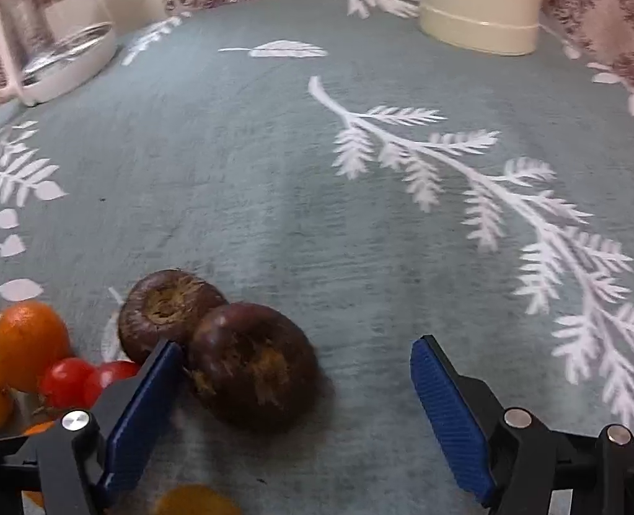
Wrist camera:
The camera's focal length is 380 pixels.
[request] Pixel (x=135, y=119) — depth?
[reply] The depth is 25.8 centimetres.
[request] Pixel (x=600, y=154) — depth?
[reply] The depth is 18.5 centimetres.
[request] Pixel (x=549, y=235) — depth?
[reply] The depth is 15.4 centimetres.
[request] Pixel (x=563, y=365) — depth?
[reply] The depth is 11.8 centimetres.
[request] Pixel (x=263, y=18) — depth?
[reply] The depth is 36.7 centimetres.
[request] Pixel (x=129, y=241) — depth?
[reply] The depth is 18.1 centimetres.
